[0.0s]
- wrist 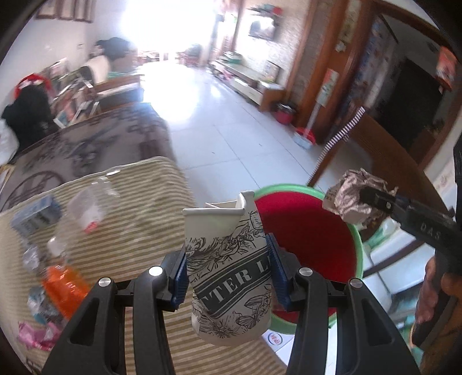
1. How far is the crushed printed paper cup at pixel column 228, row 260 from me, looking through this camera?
about 8 cm
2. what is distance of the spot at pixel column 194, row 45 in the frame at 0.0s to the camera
about 331 cm
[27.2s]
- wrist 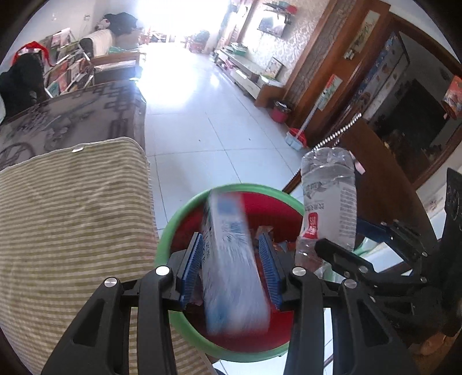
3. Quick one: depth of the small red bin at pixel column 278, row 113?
about 200 cm
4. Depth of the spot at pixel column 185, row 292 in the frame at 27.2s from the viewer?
about 7 cm
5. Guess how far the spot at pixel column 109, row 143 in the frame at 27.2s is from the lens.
about 29 cm
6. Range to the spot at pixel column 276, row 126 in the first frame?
about 206 cm
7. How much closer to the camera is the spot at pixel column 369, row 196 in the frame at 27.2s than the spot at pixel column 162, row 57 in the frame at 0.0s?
338 cm
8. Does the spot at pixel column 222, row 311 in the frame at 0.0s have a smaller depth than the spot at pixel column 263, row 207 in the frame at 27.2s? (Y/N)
Y
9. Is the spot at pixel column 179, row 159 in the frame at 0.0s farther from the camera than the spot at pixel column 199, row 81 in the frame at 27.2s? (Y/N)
N
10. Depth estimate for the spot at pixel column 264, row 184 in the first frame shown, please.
about 141 cm
